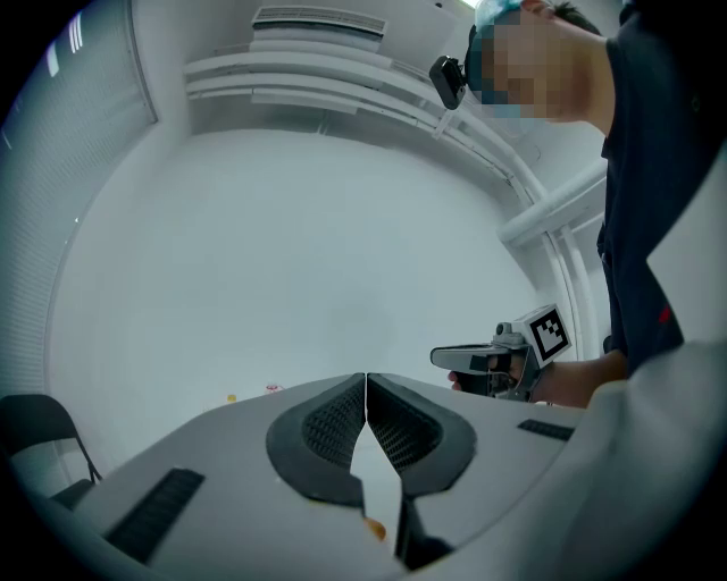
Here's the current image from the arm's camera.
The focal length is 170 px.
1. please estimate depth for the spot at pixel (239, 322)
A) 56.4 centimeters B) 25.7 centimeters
A
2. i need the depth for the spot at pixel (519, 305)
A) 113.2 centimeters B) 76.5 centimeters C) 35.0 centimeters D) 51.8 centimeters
A
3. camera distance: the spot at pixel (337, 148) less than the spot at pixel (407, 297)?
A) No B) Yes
A
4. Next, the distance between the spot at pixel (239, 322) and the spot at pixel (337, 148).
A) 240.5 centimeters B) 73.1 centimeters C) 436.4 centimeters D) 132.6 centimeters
D
